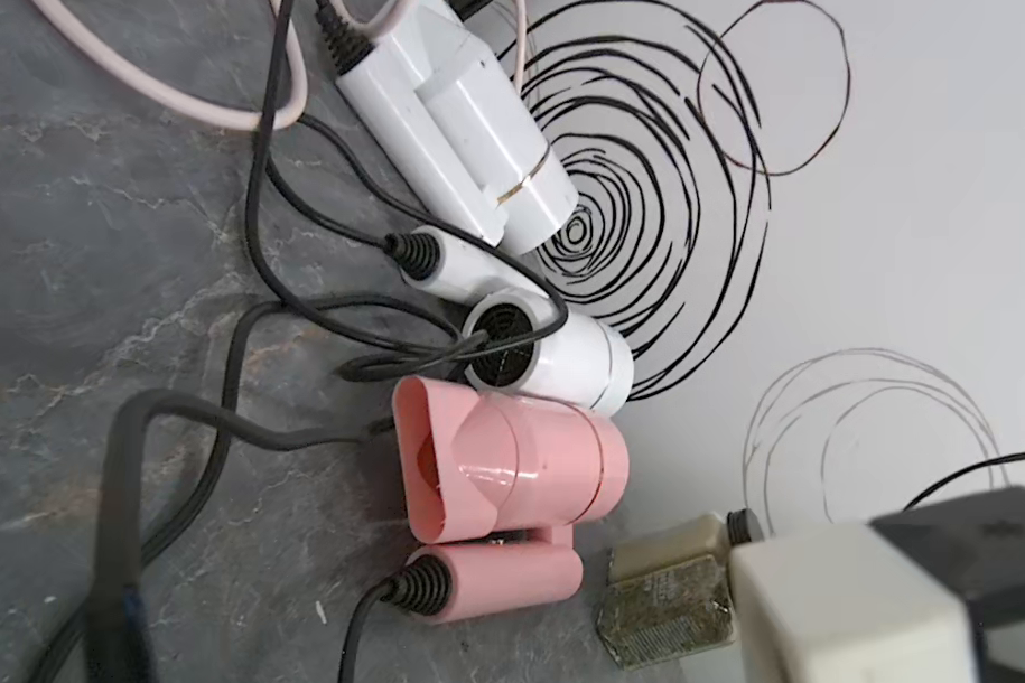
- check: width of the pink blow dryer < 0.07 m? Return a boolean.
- false
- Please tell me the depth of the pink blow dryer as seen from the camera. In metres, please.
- 0.349 m
